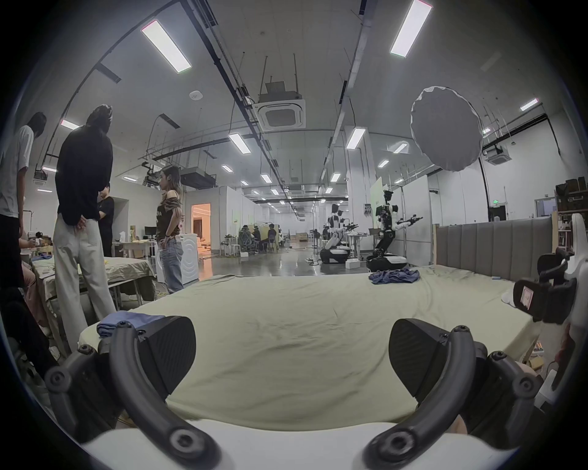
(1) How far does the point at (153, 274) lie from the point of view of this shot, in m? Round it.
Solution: The range from the camera to the point at (153, 274) is 1.33 m.
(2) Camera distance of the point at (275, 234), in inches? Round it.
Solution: Looking through the camera, the point at (275, 234) is about 302 in away.
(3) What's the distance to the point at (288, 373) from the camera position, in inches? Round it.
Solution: Along the camera's viewing axis, the point at (288, 373) is 12 in out.
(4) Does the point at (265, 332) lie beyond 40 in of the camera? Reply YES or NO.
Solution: NO
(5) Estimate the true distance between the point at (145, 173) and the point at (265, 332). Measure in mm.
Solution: The distance separating the point at (145, 173) and the point at (265, 332) is roughly 8534 mm.
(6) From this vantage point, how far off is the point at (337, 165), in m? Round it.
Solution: In camera coordinates, the point at (337, 165) has a depth of 7.59 m.
